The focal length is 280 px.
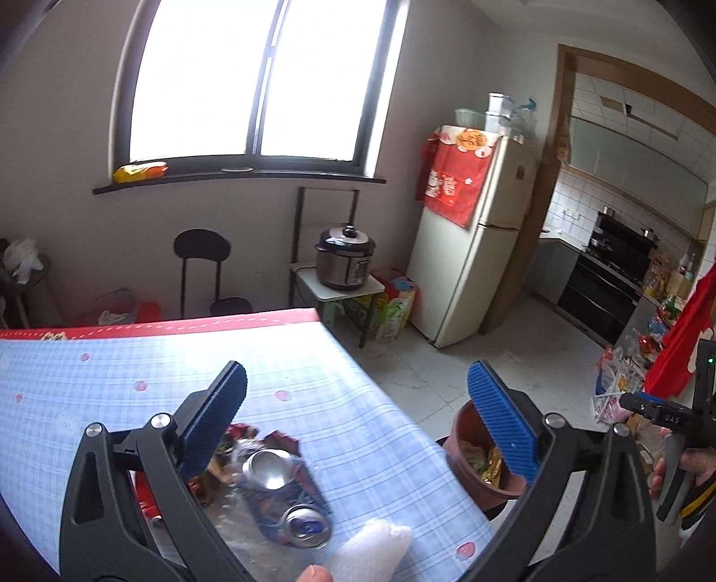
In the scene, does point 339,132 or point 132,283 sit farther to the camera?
point 339,132

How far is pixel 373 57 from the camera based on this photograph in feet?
4.129

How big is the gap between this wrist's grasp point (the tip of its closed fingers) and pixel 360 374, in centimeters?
37.3

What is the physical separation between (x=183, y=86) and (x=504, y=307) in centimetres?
252.5

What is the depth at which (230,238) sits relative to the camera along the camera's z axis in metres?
1.265

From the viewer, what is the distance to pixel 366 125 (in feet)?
4.868

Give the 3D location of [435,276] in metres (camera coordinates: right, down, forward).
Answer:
(0.481, -0.067, 1.682)

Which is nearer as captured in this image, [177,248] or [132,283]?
[177,248]

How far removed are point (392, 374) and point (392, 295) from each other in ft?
1.676

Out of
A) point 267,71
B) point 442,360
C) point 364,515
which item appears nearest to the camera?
point 364,515

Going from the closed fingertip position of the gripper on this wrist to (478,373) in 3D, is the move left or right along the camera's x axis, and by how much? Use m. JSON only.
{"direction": "right", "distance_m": 0.049}

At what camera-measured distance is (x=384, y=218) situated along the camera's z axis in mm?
1740

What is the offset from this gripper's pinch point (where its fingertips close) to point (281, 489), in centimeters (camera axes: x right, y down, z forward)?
(-8.3, 18.4, 10.2)

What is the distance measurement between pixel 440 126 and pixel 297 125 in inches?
37.60

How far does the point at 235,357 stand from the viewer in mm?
478

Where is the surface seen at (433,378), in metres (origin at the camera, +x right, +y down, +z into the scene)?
(0.445, 0.535, 1.522)

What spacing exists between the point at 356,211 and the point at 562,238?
2.466 meters

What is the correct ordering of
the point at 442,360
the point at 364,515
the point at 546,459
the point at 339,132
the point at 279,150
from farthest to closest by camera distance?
the point at 442,360 > the point at 339,132 > the point at 279,150 > the point at 364,515 > the point at 546,459

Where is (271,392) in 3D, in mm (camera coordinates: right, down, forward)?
(-147, 179, 428)

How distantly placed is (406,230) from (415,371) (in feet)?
3.150

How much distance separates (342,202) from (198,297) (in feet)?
3.168

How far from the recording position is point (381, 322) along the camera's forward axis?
1663 millimetres

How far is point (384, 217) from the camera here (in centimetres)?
174.0

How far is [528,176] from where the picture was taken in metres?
1.319

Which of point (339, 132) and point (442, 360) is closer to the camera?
point (339, 132)

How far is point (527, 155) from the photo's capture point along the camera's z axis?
1.223 meters

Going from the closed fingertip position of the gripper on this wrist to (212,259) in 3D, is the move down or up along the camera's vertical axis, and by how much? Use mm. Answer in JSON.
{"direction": "up", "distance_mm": 139}
